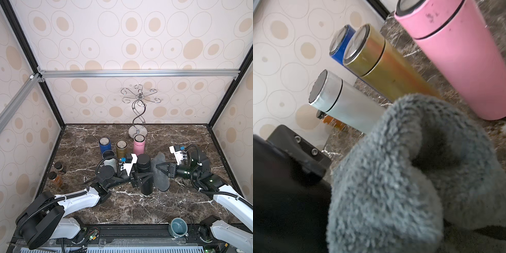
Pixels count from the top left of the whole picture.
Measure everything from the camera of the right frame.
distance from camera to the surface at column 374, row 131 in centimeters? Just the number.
6.2
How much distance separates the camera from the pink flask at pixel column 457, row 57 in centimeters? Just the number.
19.2
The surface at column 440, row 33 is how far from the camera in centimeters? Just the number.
16.9
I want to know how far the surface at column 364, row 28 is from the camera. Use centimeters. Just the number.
23.4
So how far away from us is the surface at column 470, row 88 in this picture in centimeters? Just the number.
23.2
